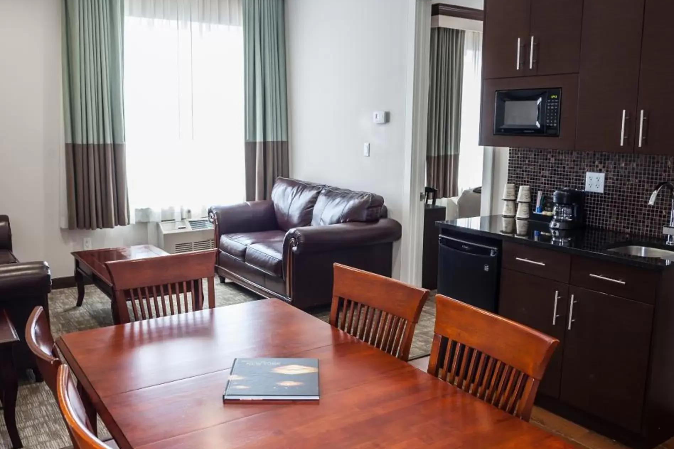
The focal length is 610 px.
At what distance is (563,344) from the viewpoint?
10.0 feet

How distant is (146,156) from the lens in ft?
18.4

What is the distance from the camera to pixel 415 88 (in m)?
4.66

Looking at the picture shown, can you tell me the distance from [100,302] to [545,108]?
3.68m

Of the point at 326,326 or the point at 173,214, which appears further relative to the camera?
the point at 173,214

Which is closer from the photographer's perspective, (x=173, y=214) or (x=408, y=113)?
(x=408, y=113)

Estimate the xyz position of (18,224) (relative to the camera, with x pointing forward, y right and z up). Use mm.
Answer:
(5177, -2754, 1)

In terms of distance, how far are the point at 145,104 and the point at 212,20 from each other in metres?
1.05

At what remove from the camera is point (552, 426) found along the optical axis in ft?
10.0

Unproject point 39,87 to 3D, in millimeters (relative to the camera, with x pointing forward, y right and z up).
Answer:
(5134, -2543, 1175)

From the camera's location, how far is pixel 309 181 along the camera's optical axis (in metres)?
6.04

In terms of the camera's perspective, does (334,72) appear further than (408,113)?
Yes

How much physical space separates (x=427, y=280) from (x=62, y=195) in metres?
3.26

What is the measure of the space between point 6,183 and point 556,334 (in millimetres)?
4473

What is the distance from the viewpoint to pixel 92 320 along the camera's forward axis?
14.7 feet

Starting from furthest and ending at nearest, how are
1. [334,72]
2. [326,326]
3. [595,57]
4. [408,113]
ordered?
1. [334,72]
2. [408,113]
3. [595,57]
4. [326,326]

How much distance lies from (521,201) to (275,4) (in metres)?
3.54

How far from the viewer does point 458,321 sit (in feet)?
6.03

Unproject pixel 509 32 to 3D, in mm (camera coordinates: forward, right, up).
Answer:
(3490, 975, 1086)

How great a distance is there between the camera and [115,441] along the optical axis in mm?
1431

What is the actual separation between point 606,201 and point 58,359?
3.03 m

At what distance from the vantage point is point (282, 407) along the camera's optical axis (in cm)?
154

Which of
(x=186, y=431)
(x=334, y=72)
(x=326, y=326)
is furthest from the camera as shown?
(x=334, y=72)
